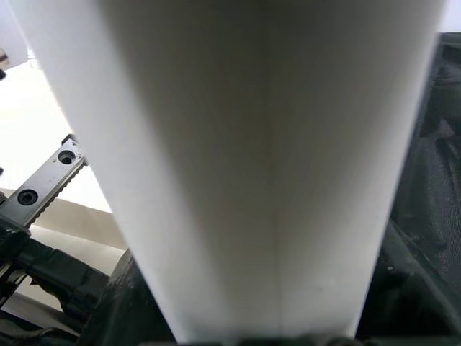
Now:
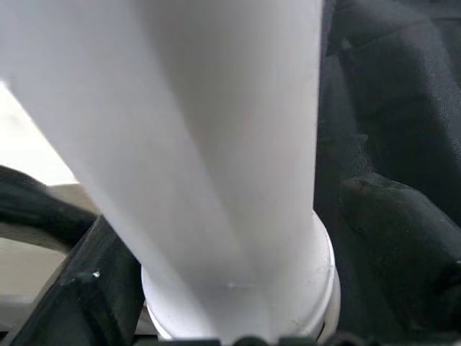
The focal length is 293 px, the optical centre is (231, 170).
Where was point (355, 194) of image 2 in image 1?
on the gripper
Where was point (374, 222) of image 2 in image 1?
on the gripper
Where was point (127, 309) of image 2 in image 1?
on the gripper
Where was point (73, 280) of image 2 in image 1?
on the gripper
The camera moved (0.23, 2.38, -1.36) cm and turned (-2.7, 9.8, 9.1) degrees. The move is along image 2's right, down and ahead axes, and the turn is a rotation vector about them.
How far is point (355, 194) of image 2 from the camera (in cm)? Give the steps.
In image 1: it moves with the camera, so can't triangulate
Depth by eye: about 8.0 cm
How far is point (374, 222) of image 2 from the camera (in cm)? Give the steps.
In image 1: it moves with the camera, so can't triangulate
Depth by eye: about 7.3 cm
